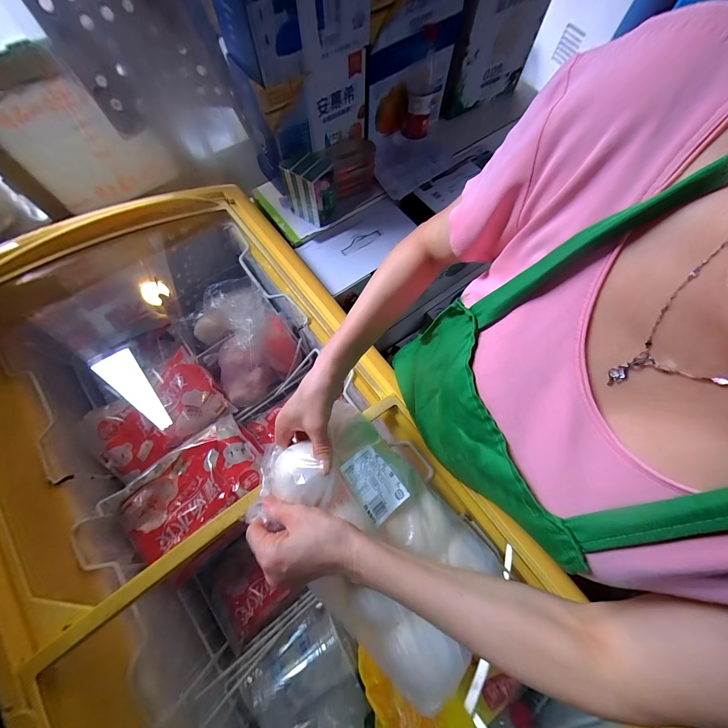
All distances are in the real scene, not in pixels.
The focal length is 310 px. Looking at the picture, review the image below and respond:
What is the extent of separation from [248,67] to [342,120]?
8.86 inches

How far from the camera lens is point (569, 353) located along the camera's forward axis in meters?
0.198

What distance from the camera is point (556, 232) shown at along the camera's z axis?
0.198 meters

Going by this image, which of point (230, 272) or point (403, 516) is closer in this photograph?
point (403, 516)

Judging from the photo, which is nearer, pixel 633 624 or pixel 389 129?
pixel 633 624

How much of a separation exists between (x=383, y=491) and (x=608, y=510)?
22.9 centimetres

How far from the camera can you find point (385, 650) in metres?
0.329

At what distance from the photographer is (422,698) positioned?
0.303 m

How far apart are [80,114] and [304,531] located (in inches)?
37.44

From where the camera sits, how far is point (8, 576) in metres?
0.376

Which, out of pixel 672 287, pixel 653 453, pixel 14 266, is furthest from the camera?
pixel 14 266

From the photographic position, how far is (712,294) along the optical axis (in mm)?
143

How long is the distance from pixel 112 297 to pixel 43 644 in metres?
0.922

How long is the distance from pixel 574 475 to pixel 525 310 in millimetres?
114

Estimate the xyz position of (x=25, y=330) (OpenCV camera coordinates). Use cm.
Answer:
(-70.9, -7.1, 64.6)

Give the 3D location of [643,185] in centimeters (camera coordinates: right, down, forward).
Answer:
(14.6, -9.3, 16.0)

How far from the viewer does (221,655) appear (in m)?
0.547

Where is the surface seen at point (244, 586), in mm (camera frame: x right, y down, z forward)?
(-231, 431, 596)

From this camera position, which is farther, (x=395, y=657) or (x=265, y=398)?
(x=265, y=398)

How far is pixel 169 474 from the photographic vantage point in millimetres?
561

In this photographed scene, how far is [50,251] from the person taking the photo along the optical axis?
545mm

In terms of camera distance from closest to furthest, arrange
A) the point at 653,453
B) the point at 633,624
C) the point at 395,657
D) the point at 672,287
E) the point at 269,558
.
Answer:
the point at 672,287
the point at 653,453
the point at 633,624
the point at 269,558
the point at 395,657

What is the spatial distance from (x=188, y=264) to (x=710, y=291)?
37.02 inches
